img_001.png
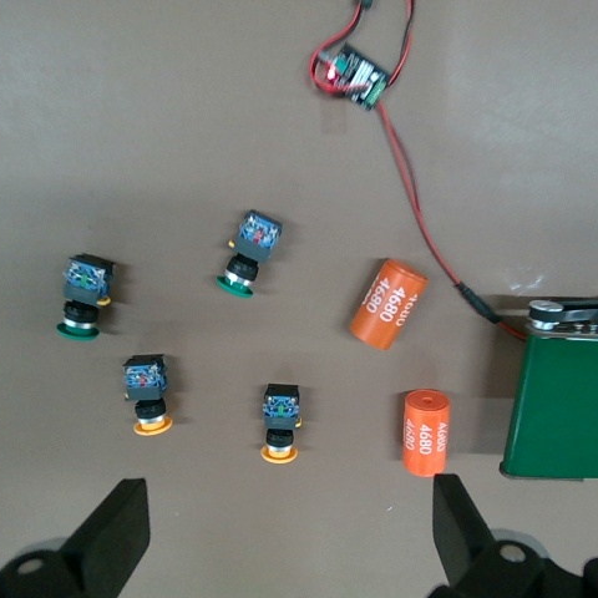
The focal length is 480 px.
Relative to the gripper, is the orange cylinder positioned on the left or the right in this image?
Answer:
Right
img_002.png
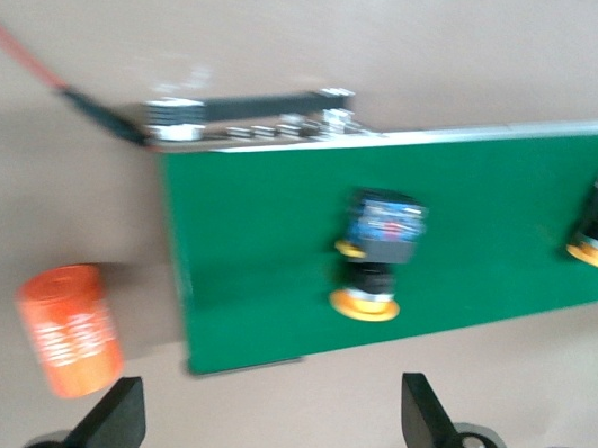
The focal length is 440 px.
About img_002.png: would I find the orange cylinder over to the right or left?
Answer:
Left
